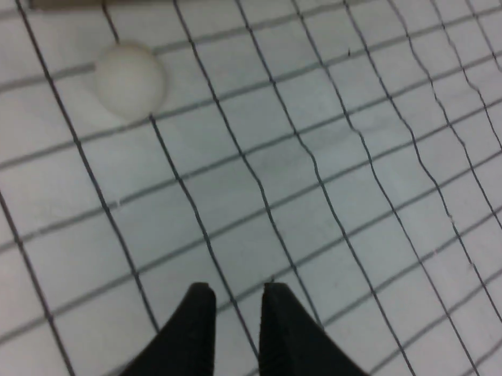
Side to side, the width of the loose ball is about 4.4 cm.
